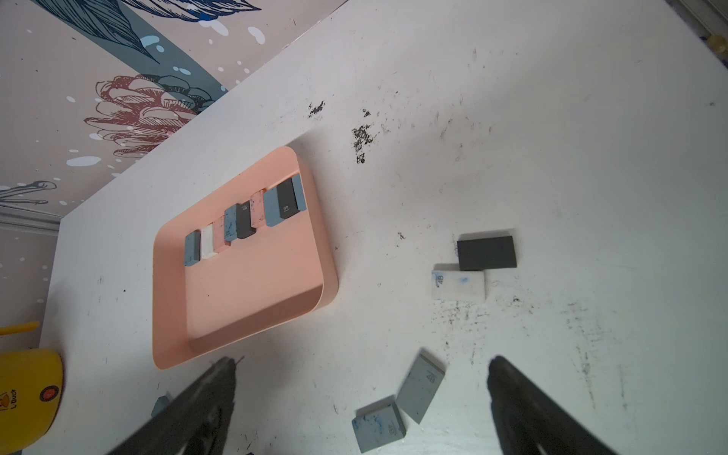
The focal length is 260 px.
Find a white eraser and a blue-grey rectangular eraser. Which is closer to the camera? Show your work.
White eraser: at (456, 285), depth ≈ 22.5 cm
Blue-grey rectangular eraser: at (193, 237), depth ≈ 39.2 cm
Compare the depths: 22.5 < 39.2
Closer: white eraser
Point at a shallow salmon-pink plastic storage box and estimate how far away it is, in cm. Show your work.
Pixel: (269, 280)
Opposite edges: (205, 197), (258, 332)
Size in the image = √((258 − 205)² + (332 − 197)²) = 145 px
Physical size ≈ 18.7 cm
Depth = focal length × physical size / size in the image = 260 × 18.7 / 145 = 33.5 cm
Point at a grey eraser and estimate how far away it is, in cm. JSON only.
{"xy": [380, 425], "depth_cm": 22.7}
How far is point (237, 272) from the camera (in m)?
0.349
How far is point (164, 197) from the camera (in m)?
0.470
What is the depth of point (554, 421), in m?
0.065
